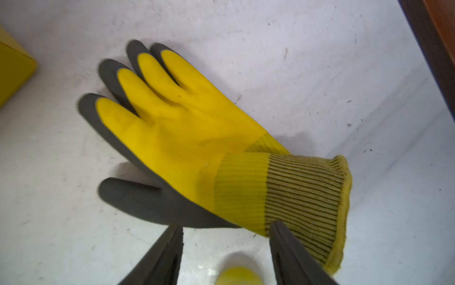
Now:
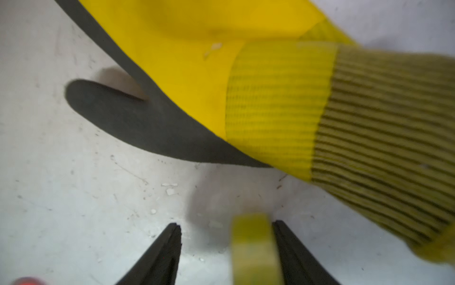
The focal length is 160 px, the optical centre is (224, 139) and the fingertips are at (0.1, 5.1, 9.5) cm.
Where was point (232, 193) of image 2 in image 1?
[223, 245]
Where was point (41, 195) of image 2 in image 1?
[63, 273]
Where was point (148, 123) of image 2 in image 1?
[162, 206]
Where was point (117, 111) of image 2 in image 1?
[139, 200]
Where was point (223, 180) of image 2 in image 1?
[215, 238]
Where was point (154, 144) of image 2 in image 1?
[166, 219]
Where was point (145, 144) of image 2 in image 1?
[159, 220]
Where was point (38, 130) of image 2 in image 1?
[64, 215]
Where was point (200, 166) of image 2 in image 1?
[198, 229]
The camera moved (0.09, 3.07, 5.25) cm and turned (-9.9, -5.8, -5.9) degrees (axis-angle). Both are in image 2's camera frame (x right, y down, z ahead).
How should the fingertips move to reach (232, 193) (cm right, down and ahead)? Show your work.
Match in image 1: (223, 245)
Lens distortion: small, but non-square pixels can throw off triangulation
Estimated depth ~ 10.4 cm
Right of the camera ~ 0.5 cm
Down from the camera ~ 3.3 cm
From the fingertips = (right, down, depth) - fingertips = (0.5, 3.3, 10.4) - (0.1, 5.1, 9.5) = (0.4, -1.8, 0.9) cm
Between the fingers? no
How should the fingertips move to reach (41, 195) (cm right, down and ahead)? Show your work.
Match in image 1: (63, 273)
Lens distortion: small
Corrected for the turn = (63, 273) rotated by (9.9, 5.8, 5.9) degrees = (97, 210)
Parallax in x = 97 - 41 = 56 px
Pixels from centre = 97 - 224 = -127 px
Depth = (focal length * move right - pixels from centre * move ahead) / parallax = (160 * 0.09 - (-127) * 5.25) / 56 = (14.4 - (-666.75)) / 56 = 681.15 / 56 = 12.2 cm
Right of the camera ~ -14.1 cm
Down from the camera ~ 4.0 cm
From the fingertips = (right, down, depth) - fingertips = (-14.1, 4.0, 12.2) - (0.1, 5.1, 9.5) = (-14.2, -1.1, 2.7) cm
Between the fingers? no
